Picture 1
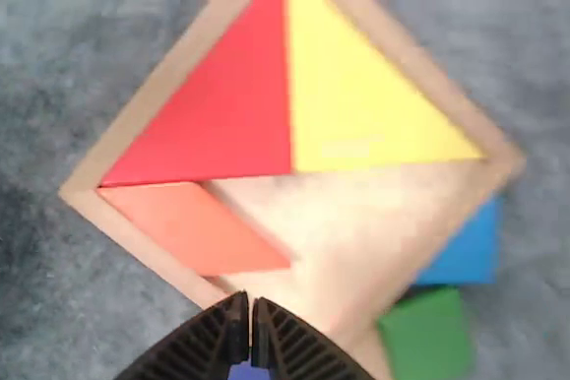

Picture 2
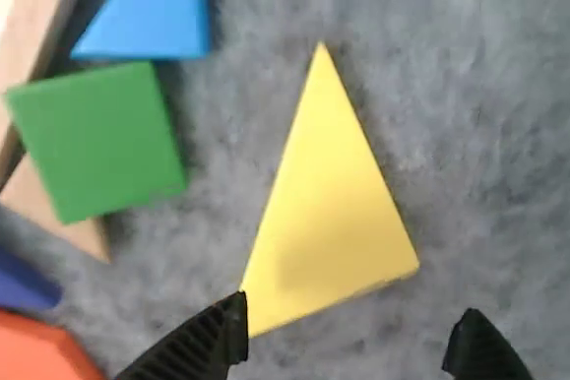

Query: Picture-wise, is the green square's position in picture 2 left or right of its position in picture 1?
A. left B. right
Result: A.
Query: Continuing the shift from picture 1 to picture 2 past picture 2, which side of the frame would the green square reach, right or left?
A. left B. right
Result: A.
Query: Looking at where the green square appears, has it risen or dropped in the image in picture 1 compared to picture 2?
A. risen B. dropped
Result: B.
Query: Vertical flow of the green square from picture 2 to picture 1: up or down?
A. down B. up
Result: A.
